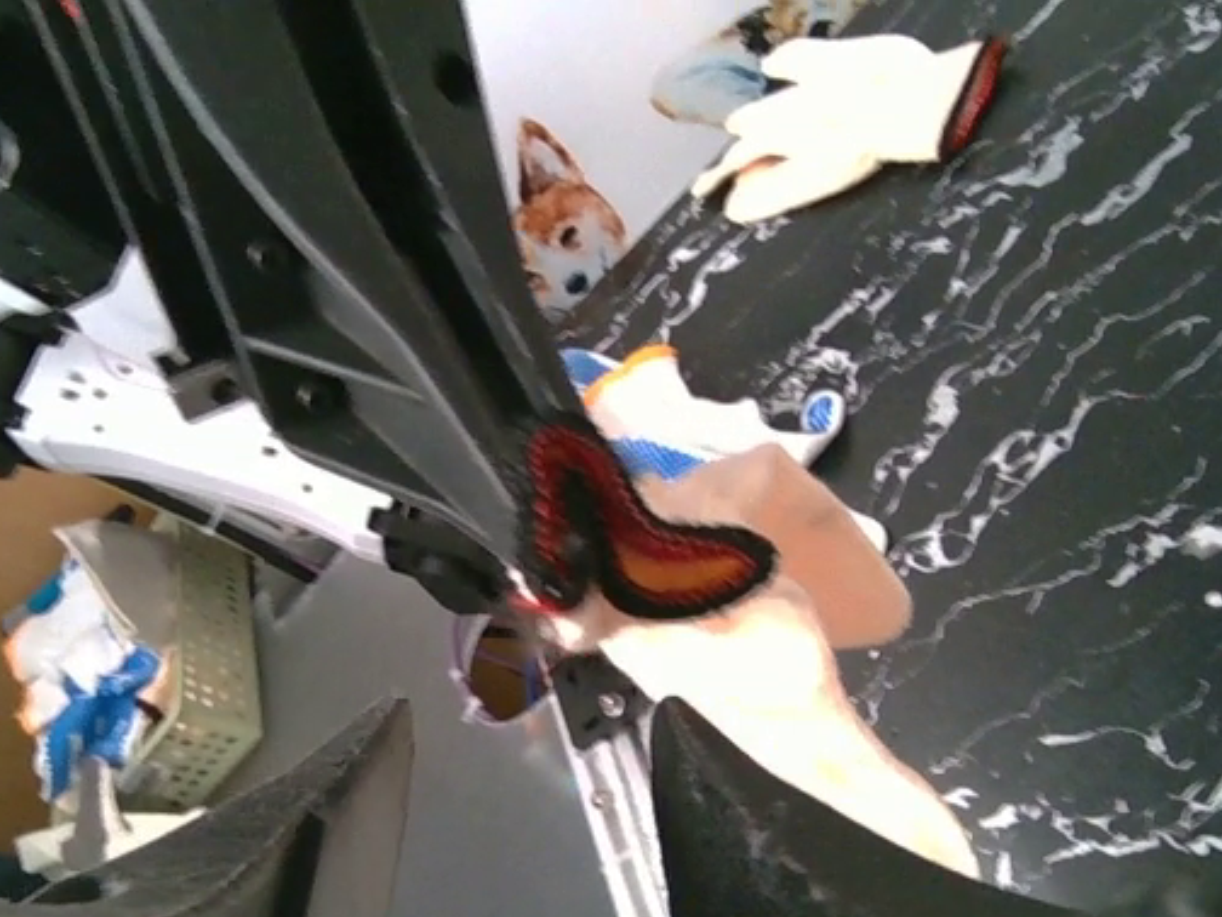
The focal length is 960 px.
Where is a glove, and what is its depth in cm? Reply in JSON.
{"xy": [876, 100], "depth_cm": 55.7}
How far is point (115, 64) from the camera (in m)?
0.15
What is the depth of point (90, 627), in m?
0.85
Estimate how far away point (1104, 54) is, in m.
0.48
